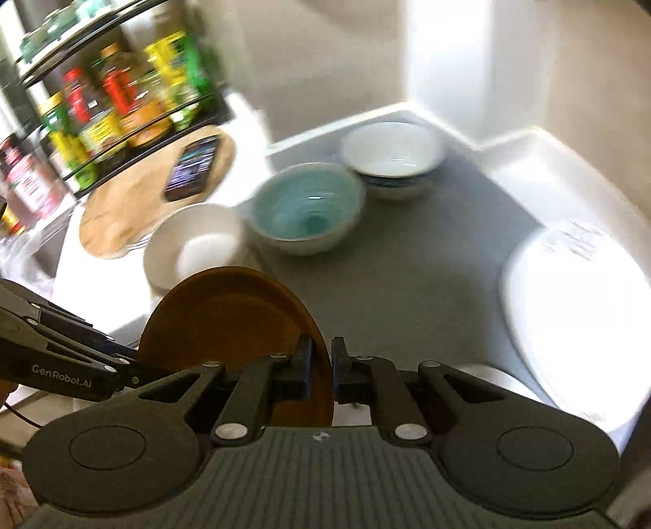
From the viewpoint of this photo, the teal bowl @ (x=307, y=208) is 36.5 cm away.
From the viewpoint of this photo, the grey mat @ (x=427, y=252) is 31.8 cm away.
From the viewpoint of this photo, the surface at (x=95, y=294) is 36.1 cm away.
